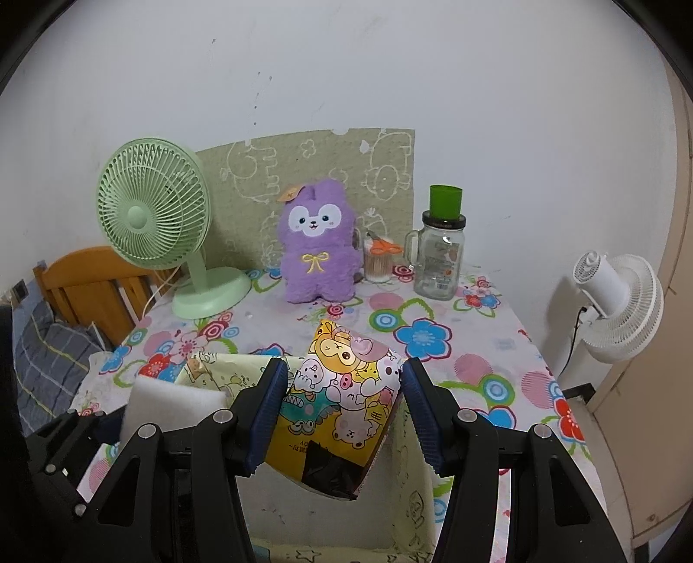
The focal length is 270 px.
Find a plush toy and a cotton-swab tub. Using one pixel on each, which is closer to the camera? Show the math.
Plush toy: at (318, 247), depth ≈ 42.2 cm
Cotton-swab tub: at (378, 264), depth ≈ 47.8 cm
Compare the depths: 42.2 < 47.8
Closer: plush toy
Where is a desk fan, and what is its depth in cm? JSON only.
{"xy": [154, 217], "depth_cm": 29.1}
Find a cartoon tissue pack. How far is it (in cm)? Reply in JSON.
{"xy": [347, 390], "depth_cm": 10.7}
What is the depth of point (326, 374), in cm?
11.0
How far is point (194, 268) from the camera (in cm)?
44.5
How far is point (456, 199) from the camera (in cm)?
35.6
